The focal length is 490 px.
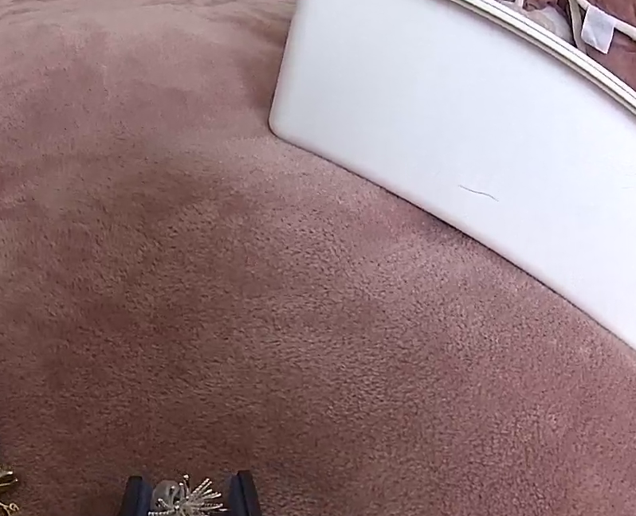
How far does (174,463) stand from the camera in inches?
4.28

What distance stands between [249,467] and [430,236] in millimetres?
136

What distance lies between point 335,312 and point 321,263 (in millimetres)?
23

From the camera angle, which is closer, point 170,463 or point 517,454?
point 170,463

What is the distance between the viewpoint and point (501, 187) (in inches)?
7.92

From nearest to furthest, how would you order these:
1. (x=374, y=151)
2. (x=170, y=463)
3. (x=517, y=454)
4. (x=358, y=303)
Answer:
(x=170, y=463) < (x=517, y=454) < (x=358, y=303) < (x=374, y=151)

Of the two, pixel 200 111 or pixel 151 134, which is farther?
pixel 200 111

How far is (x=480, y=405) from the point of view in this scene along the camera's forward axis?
0.481 feet

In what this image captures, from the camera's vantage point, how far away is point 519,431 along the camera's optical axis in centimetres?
14.3

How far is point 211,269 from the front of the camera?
0.525 ft

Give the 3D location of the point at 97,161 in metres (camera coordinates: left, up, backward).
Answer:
(0.087, 0.043, -0.184)

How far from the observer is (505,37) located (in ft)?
0.54

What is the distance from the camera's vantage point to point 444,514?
0.11 meters

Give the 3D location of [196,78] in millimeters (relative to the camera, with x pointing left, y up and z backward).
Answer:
(59, 98, -245)

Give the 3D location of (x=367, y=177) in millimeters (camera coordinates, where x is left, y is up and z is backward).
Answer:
(-24, 37, -226)

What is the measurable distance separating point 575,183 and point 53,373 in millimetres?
204

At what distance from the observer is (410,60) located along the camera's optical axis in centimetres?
18.4

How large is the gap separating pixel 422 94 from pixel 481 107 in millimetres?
25

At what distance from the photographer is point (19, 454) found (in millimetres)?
98

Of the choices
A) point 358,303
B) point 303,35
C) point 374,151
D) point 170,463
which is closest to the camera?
point 170,463

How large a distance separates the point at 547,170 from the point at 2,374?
0.21m

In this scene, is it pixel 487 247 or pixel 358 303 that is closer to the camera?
pixel 358 303

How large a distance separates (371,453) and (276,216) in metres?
0.10
